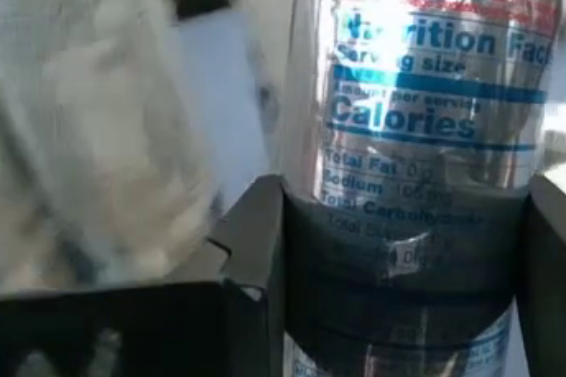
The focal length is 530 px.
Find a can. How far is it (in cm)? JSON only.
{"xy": [425, 13], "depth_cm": 8.1}
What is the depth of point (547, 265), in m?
0.09
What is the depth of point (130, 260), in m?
0.19
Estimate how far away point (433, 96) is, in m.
0.08
